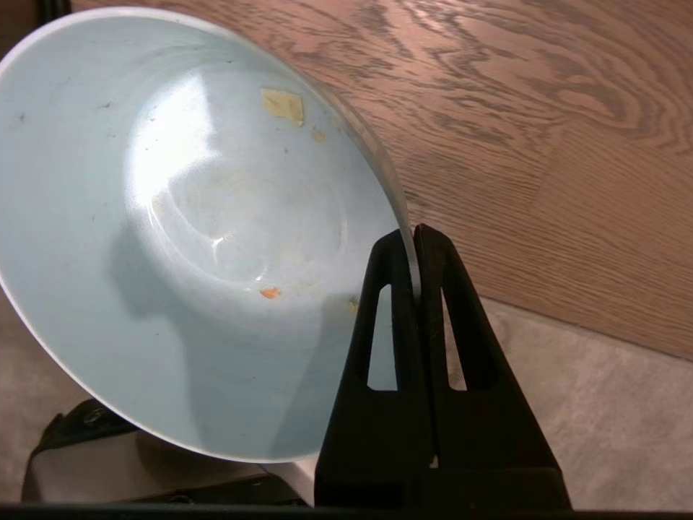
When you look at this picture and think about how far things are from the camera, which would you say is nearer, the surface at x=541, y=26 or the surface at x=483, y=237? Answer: The surface at x=541, y=26
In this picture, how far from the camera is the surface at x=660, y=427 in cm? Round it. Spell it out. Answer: Seventy-four centimetres
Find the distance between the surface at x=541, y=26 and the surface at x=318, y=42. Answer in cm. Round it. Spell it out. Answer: Twenty-six centimetres
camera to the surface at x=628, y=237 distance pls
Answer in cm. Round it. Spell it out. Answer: Sixty-one centimetres
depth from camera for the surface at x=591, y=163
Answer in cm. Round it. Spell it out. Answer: Fifty-seven centimetres
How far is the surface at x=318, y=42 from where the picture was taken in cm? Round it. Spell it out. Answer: Fifty-five centimetres
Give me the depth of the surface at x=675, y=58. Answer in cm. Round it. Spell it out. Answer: Fifty-one centimetres
